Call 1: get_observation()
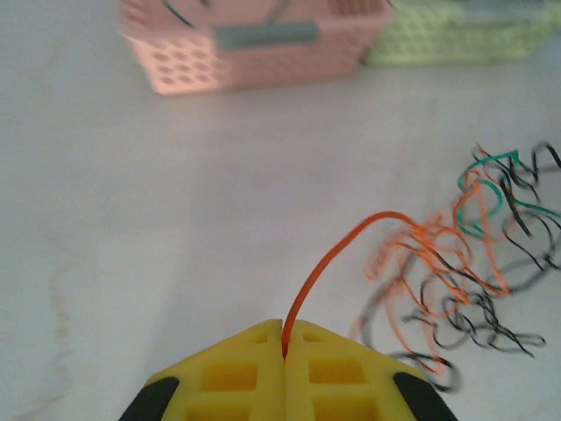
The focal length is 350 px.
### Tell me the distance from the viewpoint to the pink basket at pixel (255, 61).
~0.290 meters

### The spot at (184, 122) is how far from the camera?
~0.315 meters

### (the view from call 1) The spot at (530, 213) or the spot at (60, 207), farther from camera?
the spot at (530, 213)

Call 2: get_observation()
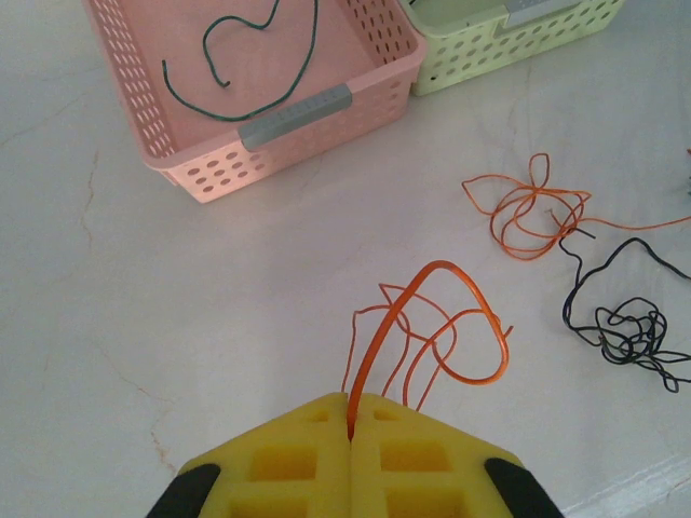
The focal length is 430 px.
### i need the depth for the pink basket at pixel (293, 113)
~0.280 meters

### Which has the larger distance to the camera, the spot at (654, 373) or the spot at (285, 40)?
the spot at (285, 40)

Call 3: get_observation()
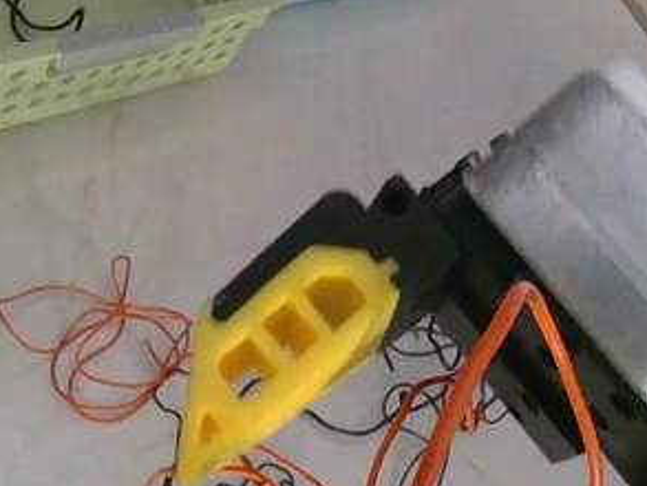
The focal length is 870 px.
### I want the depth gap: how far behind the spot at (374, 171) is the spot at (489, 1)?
~0.134 meters

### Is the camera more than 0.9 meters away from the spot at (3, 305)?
no

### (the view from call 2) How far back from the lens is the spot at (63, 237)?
~0.355 meters

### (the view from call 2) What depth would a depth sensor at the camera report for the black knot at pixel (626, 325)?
~0.308 meters

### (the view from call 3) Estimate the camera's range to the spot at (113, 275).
~0.461 meters

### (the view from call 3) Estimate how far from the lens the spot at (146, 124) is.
~0.514 meters

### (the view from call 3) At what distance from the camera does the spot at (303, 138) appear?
~0.558 meters

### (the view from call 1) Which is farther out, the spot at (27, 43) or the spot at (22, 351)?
the spot at (27, 43)

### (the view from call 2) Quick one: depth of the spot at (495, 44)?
~0.333 meters

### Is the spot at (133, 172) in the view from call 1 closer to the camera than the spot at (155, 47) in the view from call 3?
yes

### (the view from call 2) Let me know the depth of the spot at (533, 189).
~0.342 meters

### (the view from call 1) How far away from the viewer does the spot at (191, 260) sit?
~0.279 meters

